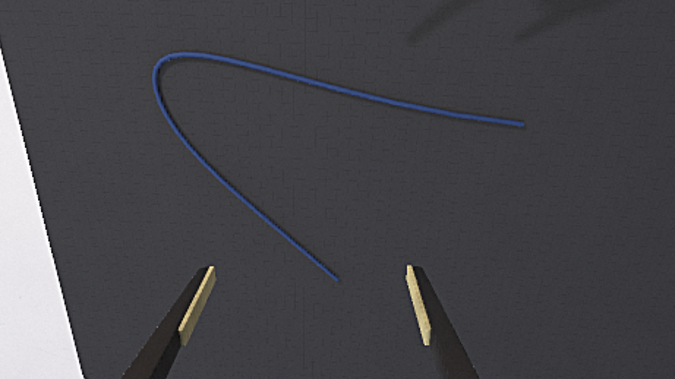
Operator question: is the point at <442, 223> on the right of the gripper?
(A) Yes (B) No
Answer: (A)
Move the jaws to point at the point at <602, 47>: how far each way?
(A) right by 21 cm and down by 7 cm (B) left by 21 cm and down by 7 cm (C) left by 21 cm and up by 7 cm (D) right by 21 cm and up by 7 cm
Answer: (D)
Q: fingertip offset to the point at <379, 328> in gripper frame?
(A) left by 5 cm, down by 20 cm and forward by 19 cm (B) right by 5 cm, down by 20 cm and forward by 19 cm (C) right by 5 cm, up by 20 cm and forward by 19 cm (D) left by 5 cm, up by 20 cm and forward by 19 cm
Answer: (B)
